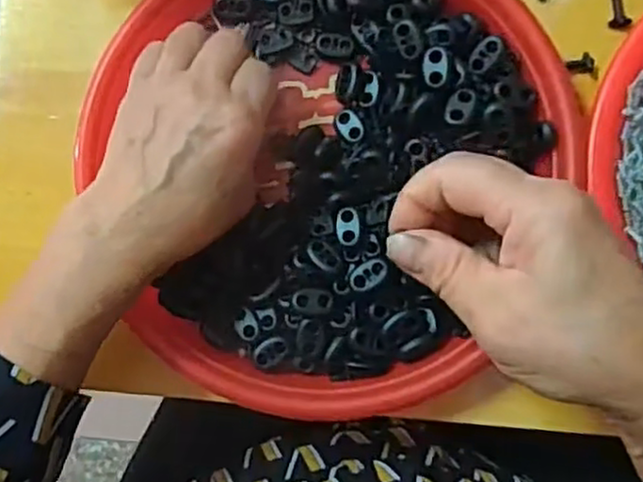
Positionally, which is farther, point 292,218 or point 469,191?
point 292,218

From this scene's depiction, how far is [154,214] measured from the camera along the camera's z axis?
0.976 ft

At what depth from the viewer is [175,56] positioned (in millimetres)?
323

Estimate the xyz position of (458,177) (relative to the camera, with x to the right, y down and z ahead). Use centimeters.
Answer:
(5.0, -2.4, 27.1)

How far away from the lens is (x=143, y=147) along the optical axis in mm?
306

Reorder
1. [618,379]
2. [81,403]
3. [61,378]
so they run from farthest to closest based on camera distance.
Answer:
1. [81,403]
2. [61,378]
3. [618,379]

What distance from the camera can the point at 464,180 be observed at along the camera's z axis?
270mm

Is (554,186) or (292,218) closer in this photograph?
(554,186)

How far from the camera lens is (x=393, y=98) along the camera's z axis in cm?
35.2

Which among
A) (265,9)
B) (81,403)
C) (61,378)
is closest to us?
(61,378)

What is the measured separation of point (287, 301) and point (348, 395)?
55 mm

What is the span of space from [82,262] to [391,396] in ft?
0.520

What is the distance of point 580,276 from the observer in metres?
0.247

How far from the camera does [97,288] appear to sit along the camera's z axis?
0.969 ft

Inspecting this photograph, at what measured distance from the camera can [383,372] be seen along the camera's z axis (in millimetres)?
353

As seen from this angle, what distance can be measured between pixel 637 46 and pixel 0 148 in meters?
0.325

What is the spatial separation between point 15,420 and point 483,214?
8.17 inches

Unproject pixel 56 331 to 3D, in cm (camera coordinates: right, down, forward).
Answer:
(-11.2, 3.9, 29.1)

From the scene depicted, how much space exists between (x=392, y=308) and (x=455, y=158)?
0.097 metres

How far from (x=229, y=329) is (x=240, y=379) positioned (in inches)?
1.03

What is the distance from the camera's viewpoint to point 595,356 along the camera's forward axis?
24.6cm

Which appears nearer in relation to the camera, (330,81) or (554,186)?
(554,186)

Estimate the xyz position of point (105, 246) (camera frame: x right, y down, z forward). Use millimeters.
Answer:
(-92, 2, 295)
